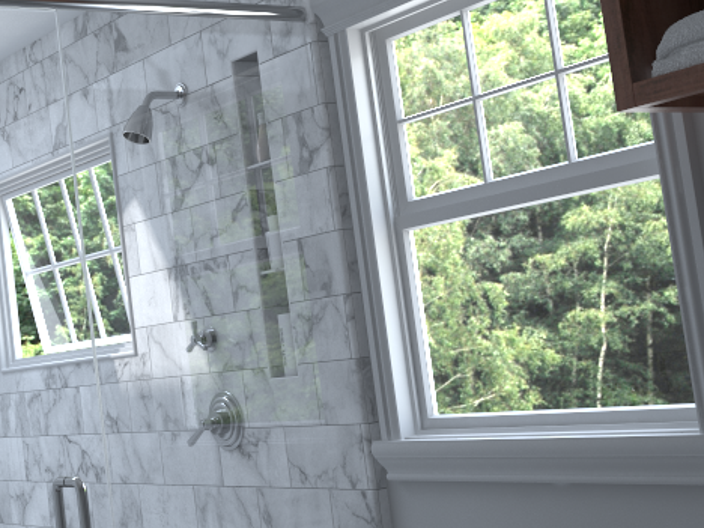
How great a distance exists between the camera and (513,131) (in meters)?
15.7

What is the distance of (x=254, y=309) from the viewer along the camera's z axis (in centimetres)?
642

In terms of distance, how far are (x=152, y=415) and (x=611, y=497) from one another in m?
3.69

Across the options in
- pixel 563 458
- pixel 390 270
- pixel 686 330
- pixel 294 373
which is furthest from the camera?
pixel 294 373

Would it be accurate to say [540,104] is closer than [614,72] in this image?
No

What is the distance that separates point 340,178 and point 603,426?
0.94m

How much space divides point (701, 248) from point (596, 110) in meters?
13.0

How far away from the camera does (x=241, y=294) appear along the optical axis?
255 inches

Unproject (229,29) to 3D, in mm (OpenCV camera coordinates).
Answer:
(-680, -1307, 7362)

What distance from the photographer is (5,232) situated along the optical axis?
7.19 m

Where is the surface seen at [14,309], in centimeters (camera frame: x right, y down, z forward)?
(-179, 24, 695)

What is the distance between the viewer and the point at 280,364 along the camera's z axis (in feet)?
20.8

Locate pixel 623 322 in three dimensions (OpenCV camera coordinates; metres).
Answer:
(2.88, 0.62, 14.68)

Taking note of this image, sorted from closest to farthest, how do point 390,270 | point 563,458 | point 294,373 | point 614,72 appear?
point 614,72 → point 563,458 → point 390,270 → point 294,373

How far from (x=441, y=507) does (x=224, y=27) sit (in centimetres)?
466

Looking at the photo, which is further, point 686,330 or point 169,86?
point 169,86

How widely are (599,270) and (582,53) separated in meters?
2.55

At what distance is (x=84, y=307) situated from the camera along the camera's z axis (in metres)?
6.88

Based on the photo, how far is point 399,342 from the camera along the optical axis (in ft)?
10.8

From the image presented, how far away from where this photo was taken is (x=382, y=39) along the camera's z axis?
335 centimetres

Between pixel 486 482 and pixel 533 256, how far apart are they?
12.3 m

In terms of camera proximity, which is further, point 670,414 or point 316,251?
point 316,251

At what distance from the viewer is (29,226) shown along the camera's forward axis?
23.6ft
